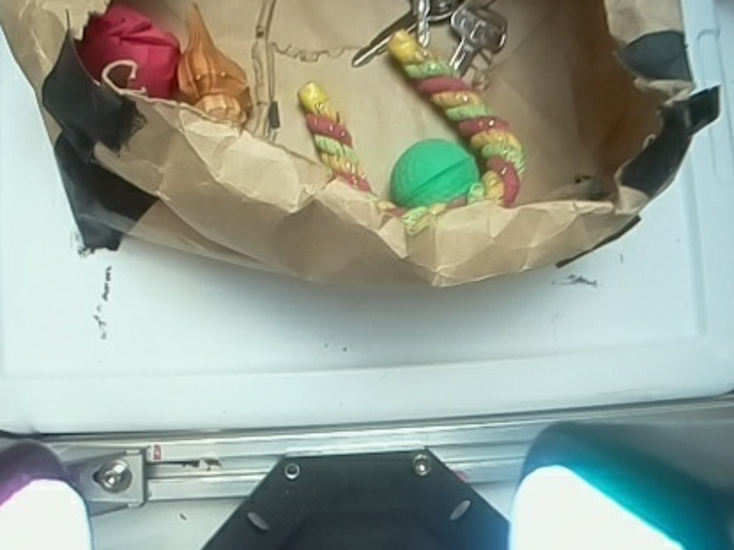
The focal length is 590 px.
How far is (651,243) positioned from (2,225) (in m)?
0.326

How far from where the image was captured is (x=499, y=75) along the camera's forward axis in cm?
30.3

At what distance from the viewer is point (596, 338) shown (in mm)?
301

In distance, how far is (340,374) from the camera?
282 mm

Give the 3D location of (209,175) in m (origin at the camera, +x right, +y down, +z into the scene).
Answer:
(-0.049, -0.031, 0.180)

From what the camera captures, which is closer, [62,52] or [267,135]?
[62,52]

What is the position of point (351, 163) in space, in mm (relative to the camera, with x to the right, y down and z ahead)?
(-7, -53, 282)

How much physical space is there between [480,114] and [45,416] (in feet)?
0.833

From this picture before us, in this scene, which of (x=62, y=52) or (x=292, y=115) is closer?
(x=62, y=52)

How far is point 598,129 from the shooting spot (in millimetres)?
296

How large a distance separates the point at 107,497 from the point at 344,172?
0.632 ft

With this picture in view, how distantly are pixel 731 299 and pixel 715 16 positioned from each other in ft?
0.500

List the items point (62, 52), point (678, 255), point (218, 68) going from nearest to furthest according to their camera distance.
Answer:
point (62, 52) → point (218, 68) → point (678, 255)

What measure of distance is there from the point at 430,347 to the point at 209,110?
15.3 centimetres

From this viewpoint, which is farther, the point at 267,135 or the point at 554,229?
the point at 267,135

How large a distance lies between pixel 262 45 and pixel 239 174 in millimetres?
139

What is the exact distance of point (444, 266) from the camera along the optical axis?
19.5 cm

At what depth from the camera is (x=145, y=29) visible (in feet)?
0.805

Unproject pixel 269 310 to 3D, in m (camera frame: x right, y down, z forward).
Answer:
(-0.046, 0.017, 0.281)

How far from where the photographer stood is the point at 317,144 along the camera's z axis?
283 millimetres

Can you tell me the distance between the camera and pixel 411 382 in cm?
28.7

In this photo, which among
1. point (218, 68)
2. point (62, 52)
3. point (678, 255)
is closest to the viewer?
point (62, 52)

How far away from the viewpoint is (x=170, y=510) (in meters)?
0.267
